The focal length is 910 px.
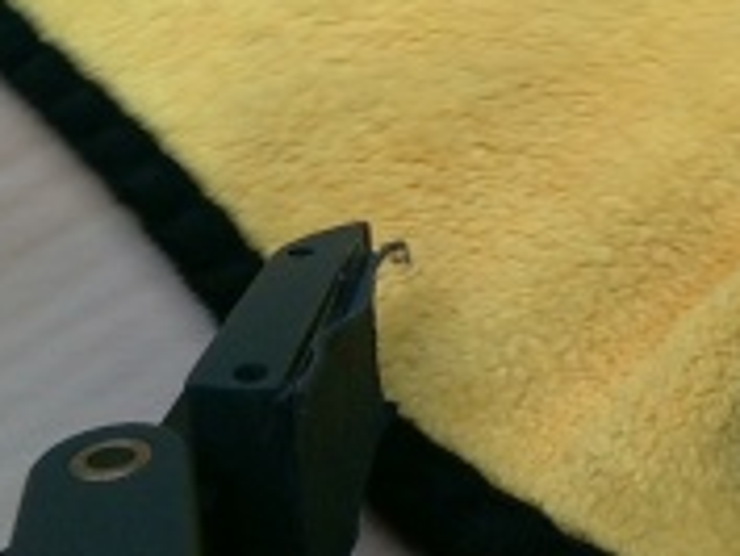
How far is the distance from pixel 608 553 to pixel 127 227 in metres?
0.078

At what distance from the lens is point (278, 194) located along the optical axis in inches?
4.44

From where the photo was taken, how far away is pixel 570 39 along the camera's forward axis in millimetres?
120

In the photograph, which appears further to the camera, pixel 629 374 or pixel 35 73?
pixel 35 73

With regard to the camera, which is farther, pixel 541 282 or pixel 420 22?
pixel 420 22

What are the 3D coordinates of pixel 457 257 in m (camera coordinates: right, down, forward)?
(0.010, -0.002, 0.103)

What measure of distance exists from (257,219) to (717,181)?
5.5 centimetres

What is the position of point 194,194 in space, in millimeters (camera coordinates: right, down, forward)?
(-22, -11, 122)

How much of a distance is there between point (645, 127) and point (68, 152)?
8.1 cm

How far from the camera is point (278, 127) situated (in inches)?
4.64

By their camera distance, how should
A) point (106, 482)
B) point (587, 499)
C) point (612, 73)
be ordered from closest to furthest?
point (106, 482) → point (587, 499) → point (612, 73)

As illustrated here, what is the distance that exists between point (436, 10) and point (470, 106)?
1.8 centimetres

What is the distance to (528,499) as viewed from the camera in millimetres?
90

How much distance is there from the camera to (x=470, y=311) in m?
0.100

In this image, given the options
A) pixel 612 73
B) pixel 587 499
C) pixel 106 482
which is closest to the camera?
pixel 106 482

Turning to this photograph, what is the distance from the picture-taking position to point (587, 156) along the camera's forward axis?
0.356 ft

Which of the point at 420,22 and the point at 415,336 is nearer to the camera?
the point at 415,336

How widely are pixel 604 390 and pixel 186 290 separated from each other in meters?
0.058

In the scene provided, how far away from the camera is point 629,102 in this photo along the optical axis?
113mm

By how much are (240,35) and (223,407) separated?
71mm

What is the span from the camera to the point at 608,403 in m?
0.093

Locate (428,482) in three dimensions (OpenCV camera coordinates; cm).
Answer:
(0.6, 2.1, 9.3)

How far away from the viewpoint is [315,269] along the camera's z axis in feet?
0.291
